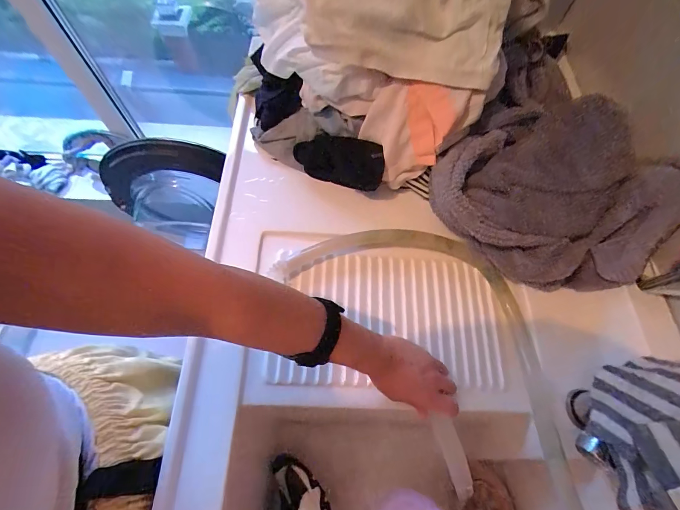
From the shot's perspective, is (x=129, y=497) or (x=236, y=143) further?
(x=236, y=143)

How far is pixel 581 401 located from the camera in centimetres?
42.3

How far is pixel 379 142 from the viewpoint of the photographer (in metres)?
0.497

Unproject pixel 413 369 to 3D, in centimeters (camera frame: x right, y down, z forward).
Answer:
(8.8, 13.9, 39.8)

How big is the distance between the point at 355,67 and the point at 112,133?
111.0cm

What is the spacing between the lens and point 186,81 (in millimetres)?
1386

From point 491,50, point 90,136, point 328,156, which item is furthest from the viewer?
point 90,136

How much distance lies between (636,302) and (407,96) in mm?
416

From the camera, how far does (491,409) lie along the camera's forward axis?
46.4cm

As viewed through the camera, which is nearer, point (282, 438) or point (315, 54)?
point (315, 54)

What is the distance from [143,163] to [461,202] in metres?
0.809

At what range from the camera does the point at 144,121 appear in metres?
1.596

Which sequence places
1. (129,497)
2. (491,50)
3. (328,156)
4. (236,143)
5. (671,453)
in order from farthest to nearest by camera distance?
(236,143) → (328,156) → (491,50) → (129,497) → (671,453)

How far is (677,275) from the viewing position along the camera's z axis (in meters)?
0.416

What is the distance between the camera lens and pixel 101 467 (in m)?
0.319

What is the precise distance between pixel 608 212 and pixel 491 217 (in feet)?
0.493

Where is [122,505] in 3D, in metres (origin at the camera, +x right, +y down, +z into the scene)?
(-0.216, 0.249, 0.329)

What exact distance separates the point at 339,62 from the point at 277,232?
0.815 feet

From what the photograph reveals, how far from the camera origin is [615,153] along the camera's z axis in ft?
1.372

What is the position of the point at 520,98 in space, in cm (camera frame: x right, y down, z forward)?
(27.3, -23.7, 50.0)

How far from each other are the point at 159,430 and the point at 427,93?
551mm

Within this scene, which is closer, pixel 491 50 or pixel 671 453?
pixel 671 453

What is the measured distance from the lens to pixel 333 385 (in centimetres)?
44.3
